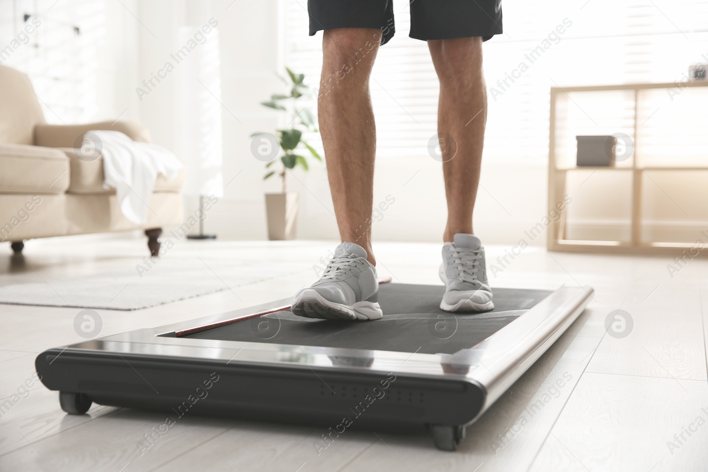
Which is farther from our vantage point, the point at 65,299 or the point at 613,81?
the point at 613,81

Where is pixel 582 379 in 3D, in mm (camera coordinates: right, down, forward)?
(336, 211, 972)

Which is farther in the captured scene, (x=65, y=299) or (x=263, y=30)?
(x=263, y=30)

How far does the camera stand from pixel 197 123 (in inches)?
188

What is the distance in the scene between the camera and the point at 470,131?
4.51 feet

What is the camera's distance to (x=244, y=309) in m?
1.26

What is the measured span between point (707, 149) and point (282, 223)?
262cm

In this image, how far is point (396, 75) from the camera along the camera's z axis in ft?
15.4

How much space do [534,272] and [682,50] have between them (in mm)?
2293

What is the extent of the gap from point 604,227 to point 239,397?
3.34 metres

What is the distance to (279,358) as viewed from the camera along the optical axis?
771 mm

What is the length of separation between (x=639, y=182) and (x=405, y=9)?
1902 millimetres

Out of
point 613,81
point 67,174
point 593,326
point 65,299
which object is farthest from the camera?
point 613,81

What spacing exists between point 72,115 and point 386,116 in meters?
2.13

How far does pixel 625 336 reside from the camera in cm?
132

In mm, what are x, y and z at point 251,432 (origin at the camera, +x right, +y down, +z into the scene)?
(-117, 224, 756)

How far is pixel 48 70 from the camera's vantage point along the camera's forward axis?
13.7ft

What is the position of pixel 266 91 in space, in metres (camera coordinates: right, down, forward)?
(-0.65, -1.07, 4.90)

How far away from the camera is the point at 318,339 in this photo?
0.98 m

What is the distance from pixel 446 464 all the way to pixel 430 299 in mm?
829

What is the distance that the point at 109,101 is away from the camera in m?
4.78

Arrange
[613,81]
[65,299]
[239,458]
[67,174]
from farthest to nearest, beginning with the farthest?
[613,81], [67,174], [65,299], [239,458]
